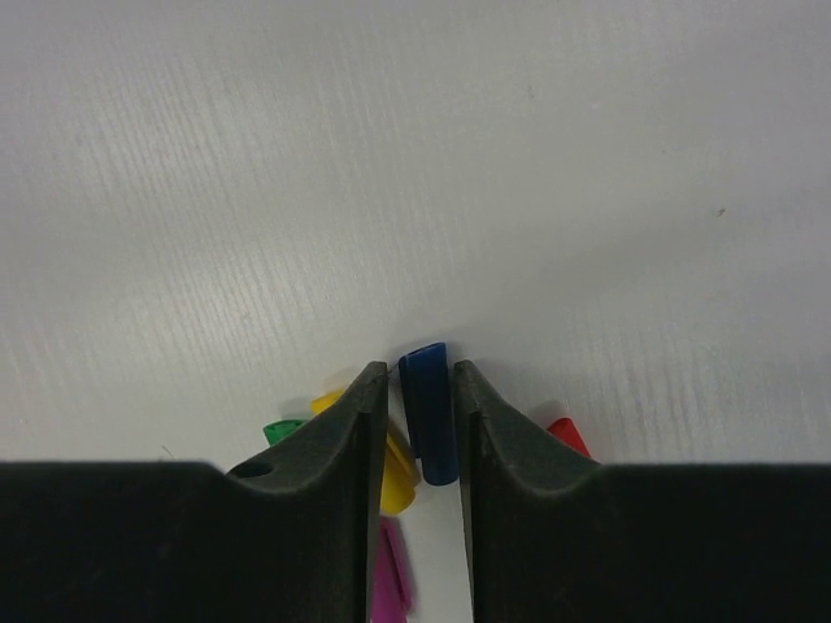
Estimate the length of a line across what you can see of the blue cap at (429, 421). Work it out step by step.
Real span ~ 4.2 cm
Edge pixels: (421, 348), (436, 484)
Span in pixels = sqrt((436 - 421)**2 + (484 - 348)**2) = 137 px
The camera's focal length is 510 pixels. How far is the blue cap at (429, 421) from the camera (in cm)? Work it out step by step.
Distance = focal length * real span / span in pixels = 510 * 4.2 / 137 = 15.6 cm
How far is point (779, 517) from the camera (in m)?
0.032
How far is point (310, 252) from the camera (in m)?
0.150
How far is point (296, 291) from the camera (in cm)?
15.2
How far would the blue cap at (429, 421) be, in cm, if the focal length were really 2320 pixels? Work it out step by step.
Distance = focal length * real span / span in pixels = 2320 * 4.2 / 137 = 71.1 cm
